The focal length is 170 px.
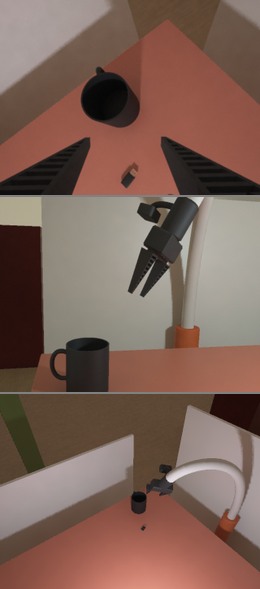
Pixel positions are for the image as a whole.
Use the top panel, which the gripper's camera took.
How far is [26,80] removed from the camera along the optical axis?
0.66 meters

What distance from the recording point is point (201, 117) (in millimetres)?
347

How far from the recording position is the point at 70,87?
0.85 m

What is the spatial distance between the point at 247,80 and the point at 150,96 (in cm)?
51.3

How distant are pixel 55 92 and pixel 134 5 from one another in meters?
0.90

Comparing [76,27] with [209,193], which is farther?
[76,27]

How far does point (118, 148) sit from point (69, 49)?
473 millimetres

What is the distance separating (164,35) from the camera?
417 millimetres

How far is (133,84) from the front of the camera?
40.1 cm

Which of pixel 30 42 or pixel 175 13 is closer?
pixel 30 42

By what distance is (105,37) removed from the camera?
72.5 cm

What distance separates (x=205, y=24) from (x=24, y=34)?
3.432 feet

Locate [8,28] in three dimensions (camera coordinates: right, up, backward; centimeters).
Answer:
(-34.4, 19.7, -47.5)

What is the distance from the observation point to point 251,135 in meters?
0.32

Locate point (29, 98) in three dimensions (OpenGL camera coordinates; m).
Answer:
(-0.449, -0.006, -0.749)

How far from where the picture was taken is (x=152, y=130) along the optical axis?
0.36m

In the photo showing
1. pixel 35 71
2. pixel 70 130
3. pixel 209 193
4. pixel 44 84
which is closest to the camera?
pixel 209 193
